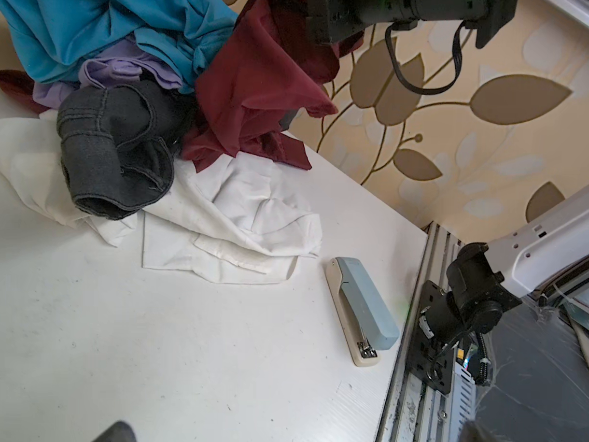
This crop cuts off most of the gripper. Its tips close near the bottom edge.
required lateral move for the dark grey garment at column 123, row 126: left
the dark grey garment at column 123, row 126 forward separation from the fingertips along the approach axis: 32.5 cm
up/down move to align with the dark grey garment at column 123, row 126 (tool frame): up 4.4 cm
